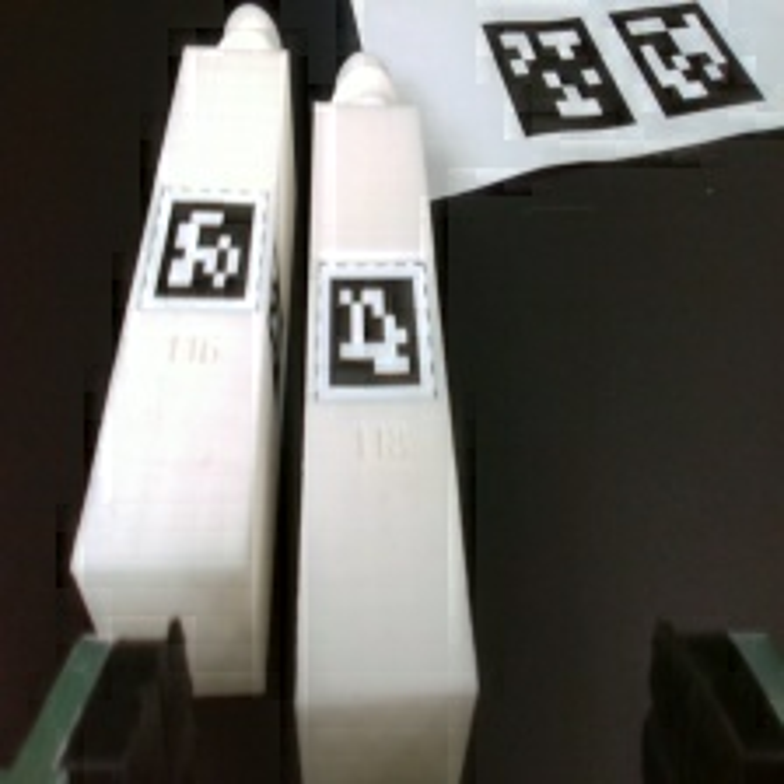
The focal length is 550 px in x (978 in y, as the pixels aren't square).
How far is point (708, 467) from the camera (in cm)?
15.3
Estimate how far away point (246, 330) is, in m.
0.122
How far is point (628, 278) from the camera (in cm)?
18.1
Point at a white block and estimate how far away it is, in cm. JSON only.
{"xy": [386, 642], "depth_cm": 9.6}
